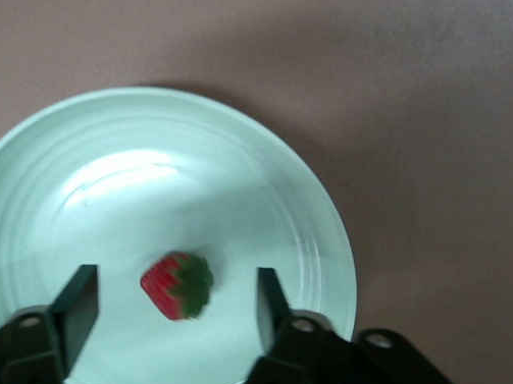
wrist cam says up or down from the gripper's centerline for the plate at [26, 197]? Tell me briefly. Direction: up.
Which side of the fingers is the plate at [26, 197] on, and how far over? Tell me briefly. 8.0 centimetres left.
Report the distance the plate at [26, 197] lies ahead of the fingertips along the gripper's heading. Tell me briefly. Estimated 4.0 centimetres.
